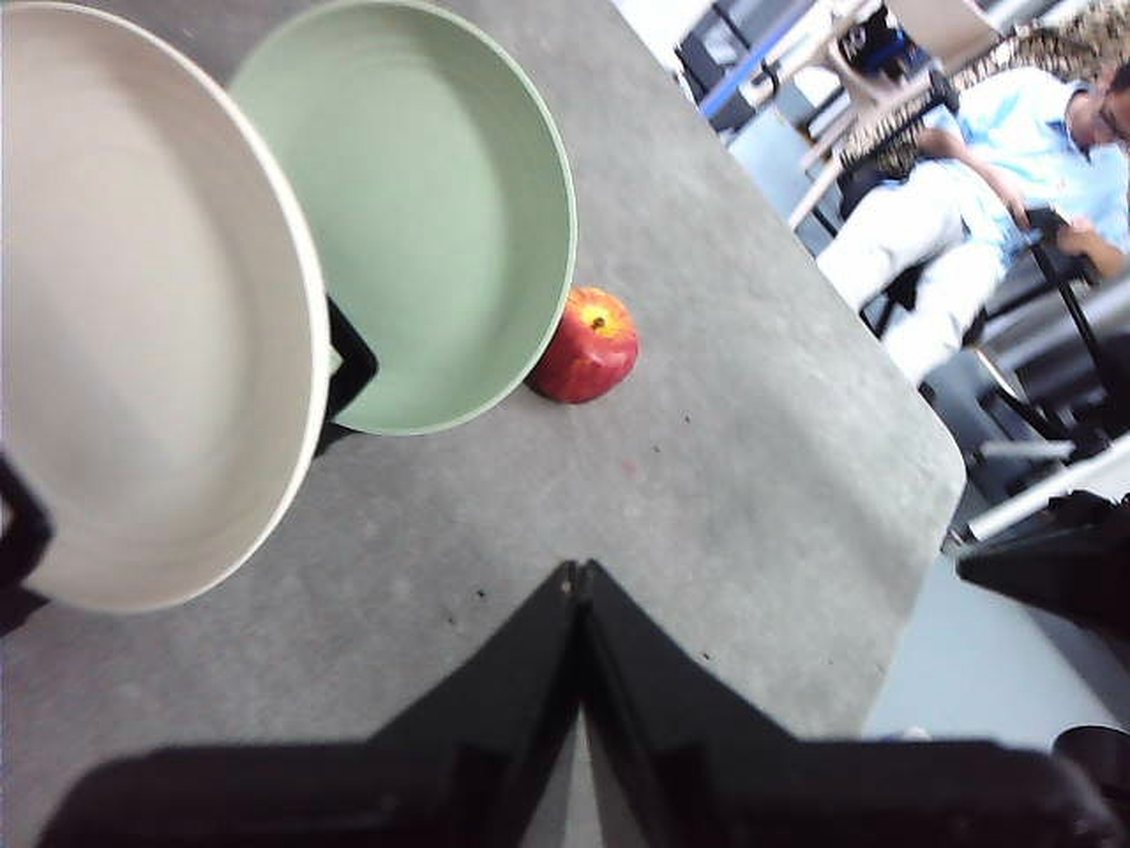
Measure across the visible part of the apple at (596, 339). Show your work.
Real size ≈ 7.5 cm
Edge pixels: (566, 402), (616, 299)
Apparent size = √((616 − 566)² + (402 − 299)²) = 114 px
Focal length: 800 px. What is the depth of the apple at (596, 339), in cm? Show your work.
Depth = focal length × real size ÷ apparent size = 800 × 7.5 ÷ 114 = 52.6 cm
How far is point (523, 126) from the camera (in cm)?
35.9
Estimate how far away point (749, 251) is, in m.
0.799
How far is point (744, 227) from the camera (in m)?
0.817
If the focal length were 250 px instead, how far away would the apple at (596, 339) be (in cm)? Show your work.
Depth = focal length × real size ÷ apparent size = 250 × 7.5 ÷ 114 = 16.4 cm
